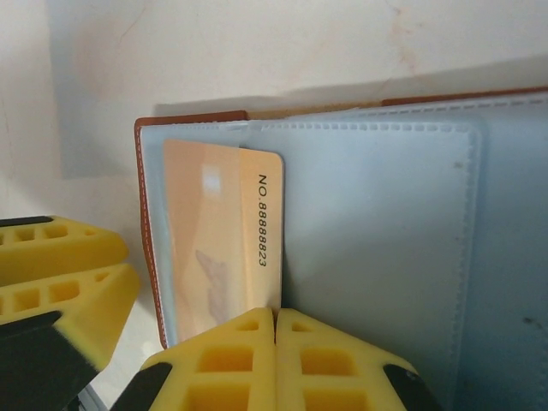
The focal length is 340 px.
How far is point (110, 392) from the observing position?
0.242 meters

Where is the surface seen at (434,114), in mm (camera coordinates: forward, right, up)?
(63, 31, 17)

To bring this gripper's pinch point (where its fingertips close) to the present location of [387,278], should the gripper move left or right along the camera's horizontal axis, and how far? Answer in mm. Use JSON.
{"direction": "right", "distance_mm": 23}

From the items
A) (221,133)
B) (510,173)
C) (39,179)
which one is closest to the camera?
(510,173)

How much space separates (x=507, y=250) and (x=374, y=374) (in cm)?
3.3

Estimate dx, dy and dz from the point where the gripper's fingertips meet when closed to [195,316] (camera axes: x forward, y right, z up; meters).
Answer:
(0.027, -0.029, -0.006)

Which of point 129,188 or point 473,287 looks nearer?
point 473,287

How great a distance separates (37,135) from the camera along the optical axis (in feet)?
0.869

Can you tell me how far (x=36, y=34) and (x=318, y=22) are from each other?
23.4cm

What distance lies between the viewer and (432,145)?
6.2 centimetres

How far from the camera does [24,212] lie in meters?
0.343

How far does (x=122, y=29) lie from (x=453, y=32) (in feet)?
0.455

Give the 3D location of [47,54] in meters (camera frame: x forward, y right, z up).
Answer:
(0.217, -0.147, 0.099)

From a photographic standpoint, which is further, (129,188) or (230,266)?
(129,188)

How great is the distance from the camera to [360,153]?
0.069 m

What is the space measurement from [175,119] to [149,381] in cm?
9.8

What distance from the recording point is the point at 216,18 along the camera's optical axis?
0.107 metres

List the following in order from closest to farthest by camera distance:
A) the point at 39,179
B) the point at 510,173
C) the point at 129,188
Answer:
the point at 510,173 → the point at 129,188 → the point at 39,179

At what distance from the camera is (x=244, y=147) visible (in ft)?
0.290

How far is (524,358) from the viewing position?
61mm

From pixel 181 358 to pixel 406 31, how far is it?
80 mm

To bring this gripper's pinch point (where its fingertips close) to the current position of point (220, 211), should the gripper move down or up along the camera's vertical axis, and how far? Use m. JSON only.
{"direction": "up", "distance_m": 0.032}

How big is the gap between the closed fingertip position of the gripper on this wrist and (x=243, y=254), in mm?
22

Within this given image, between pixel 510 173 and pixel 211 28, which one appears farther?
pixel 211 28

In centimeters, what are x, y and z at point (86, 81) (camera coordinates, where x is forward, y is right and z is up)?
(18.3, -10.2, 6.8)

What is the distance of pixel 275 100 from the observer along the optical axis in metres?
0.096
